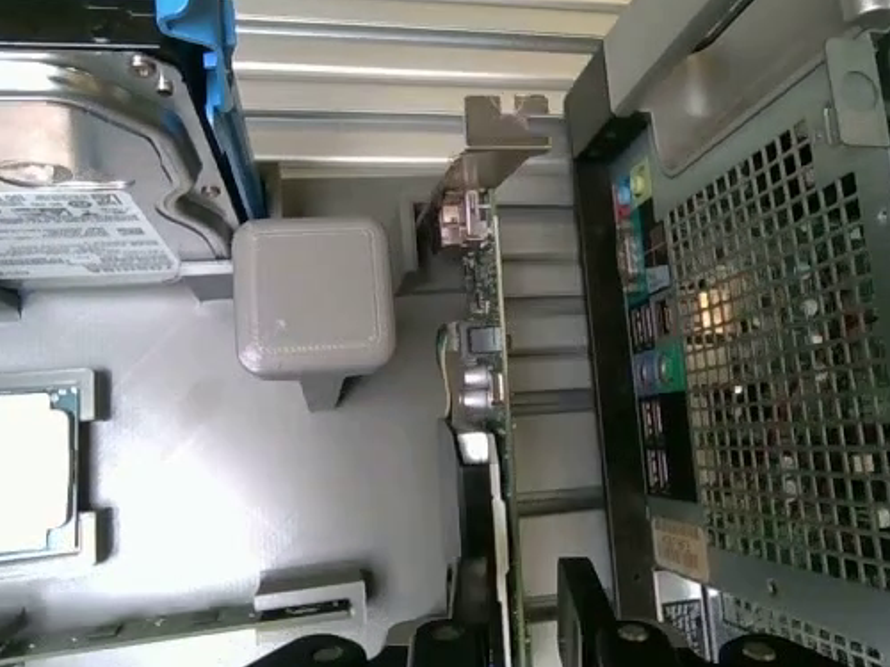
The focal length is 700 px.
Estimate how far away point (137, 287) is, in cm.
25.6
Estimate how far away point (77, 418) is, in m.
0.235
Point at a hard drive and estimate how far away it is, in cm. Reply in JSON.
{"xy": [27, 184], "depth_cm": 15.6}
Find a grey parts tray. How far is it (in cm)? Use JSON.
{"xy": [351, 488], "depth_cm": 25.7}
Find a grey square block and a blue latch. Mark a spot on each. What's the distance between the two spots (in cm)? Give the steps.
Grey square block: at (314, 294), depth ≈ 12.9 cm
Blue latch: at (187, 4), depth ≈ 11.6 cm
Gap in the image plane ≈ 5.2 cm
Depth gap = 12.9 - 11.6 = 1.3 cm
Distance = √(gap in the image plane² + depth gap²) = √(5.2² + 1.3²) = 5.4 cm
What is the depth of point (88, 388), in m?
0.238
